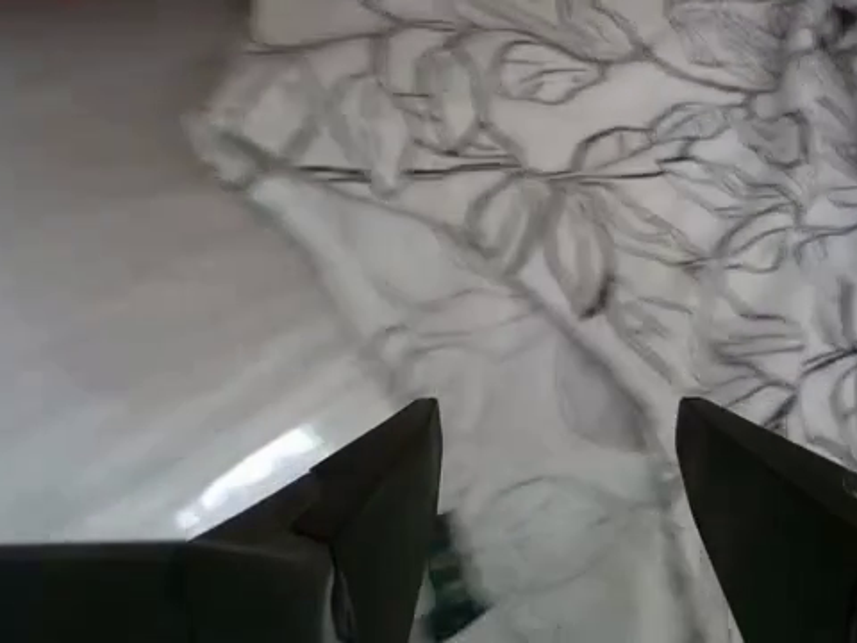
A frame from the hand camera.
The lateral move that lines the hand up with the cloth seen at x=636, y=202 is 0.036 meters right.
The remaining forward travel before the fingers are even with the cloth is 0.109 meters.
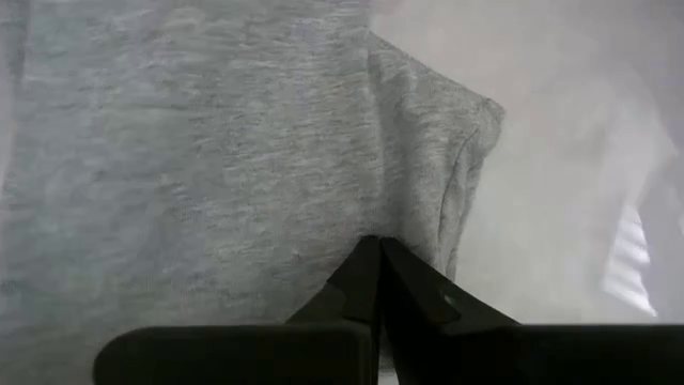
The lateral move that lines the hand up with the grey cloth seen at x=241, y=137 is 0.041 meters left.
